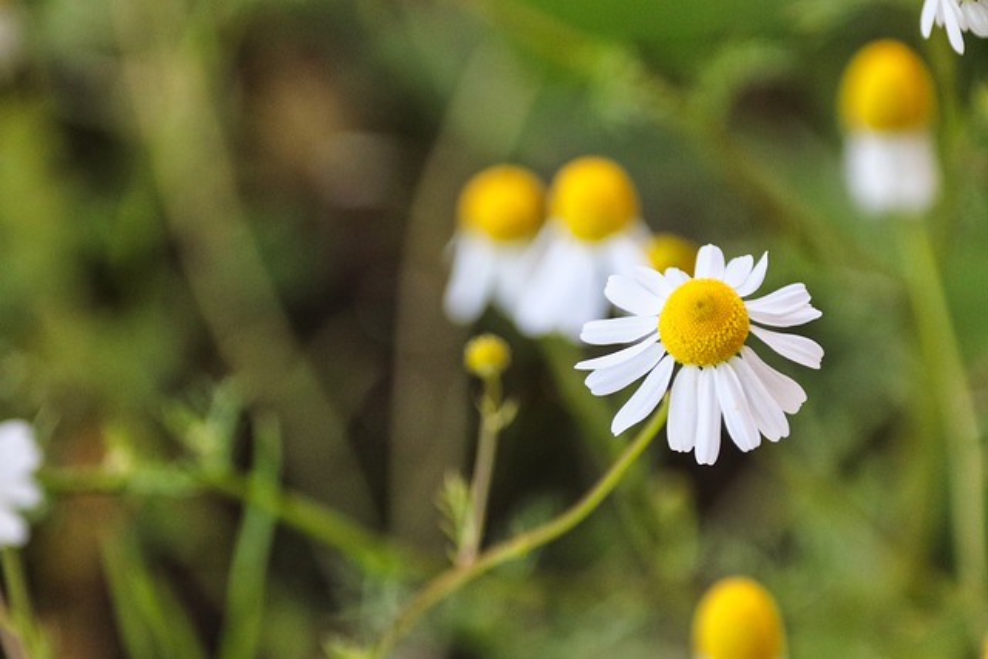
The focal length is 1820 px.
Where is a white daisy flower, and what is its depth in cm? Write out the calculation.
Location: (703, 351)
Opposite edges: (582, 335), (817, 366)
Size in pixels = sqrt((817 - 582)^2 + (366 - 335)^2) = 237 px
Actual size: about 2.0 cm
Depth = focal length * actual size / size in pixels = 1820 * 2.0 / 237 = 15.4 cm
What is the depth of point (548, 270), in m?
0.23
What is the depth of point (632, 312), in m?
0.16
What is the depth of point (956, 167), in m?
0.20
